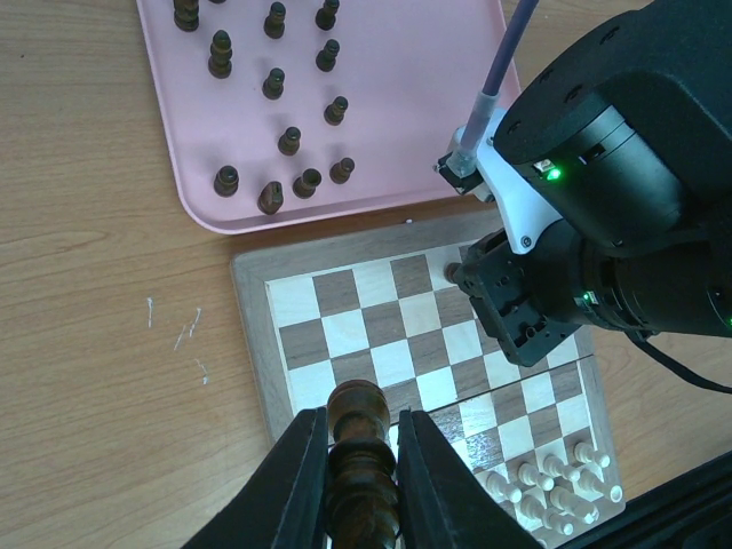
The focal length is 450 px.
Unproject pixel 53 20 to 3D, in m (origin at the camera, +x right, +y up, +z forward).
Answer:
(-0.207, 0.172, 0.297)

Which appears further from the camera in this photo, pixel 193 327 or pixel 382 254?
pixel 382 254

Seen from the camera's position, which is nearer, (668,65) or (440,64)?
(668,65)

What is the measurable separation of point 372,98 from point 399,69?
0.040 meters

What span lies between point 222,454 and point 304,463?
0.277 meters

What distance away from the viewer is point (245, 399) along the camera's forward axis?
319 millimetres

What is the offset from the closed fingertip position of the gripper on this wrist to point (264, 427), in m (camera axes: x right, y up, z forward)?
(-0.071, -0.074, 0.227)

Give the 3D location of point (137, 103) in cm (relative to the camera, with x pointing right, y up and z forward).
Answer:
(-15.7, 12.1, 31.1)

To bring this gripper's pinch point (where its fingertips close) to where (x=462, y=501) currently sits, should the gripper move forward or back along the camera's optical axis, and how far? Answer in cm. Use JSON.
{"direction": "back", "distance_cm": 3.8}

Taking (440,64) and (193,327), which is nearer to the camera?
(193,327)

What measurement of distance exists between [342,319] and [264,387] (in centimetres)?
7.1

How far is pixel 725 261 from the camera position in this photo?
139 mm

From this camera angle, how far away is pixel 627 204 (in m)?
0.141

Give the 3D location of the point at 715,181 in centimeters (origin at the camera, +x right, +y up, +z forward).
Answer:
(9.8, 2.7, 12.3)

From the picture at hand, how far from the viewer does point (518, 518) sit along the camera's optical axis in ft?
1.168

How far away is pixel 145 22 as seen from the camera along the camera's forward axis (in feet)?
1.013

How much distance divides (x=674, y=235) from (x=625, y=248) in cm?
1.6

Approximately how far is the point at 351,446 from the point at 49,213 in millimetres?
301

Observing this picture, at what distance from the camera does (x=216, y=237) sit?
1.056ft

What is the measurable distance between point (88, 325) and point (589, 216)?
29.5cm

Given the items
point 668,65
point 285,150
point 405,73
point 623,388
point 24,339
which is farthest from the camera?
point 623,388

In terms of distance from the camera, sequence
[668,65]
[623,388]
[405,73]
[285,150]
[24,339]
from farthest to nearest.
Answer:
[623,388]
[405,73]
[285,150]
[24,339]
[668,65]

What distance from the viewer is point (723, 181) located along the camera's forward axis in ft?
0.400

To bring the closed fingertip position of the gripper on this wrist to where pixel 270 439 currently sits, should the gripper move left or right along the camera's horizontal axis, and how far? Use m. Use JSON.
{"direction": "left", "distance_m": 0.063}

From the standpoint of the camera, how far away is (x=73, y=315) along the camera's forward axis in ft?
0.942

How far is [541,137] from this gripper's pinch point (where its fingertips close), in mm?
103

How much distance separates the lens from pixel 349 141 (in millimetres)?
359
